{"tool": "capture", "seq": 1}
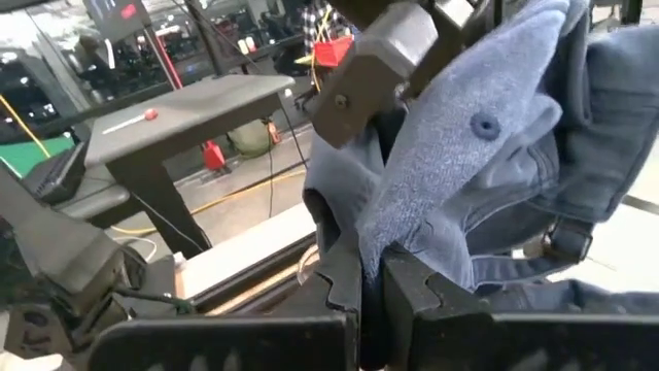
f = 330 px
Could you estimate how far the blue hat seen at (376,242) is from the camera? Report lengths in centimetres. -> 9.1 centimetres
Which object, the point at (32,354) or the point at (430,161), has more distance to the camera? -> the point at (32,354)
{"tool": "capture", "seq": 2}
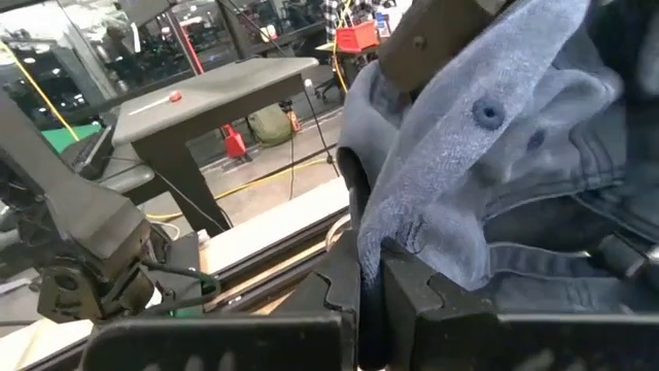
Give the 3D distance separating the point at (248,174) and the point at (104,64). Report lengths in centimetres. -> 171.3 centimetres
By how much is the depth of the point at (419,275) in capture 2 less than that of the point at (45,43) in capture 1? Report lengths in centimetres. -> 252.4 centimetres
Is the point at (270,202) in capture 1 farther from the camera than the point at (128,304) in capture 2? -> yes
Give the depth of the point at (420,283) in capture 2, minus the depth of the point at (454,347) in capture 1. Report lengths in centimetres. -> 2.4 centimetres
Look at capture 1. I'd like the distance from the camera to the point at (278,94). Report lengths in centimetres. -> 76.0 centimetres
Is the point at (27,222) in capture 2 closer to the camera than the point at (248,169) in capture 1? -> yes
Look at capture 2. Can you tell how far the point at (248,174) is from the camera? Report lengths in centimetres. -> 251.4 centimetres
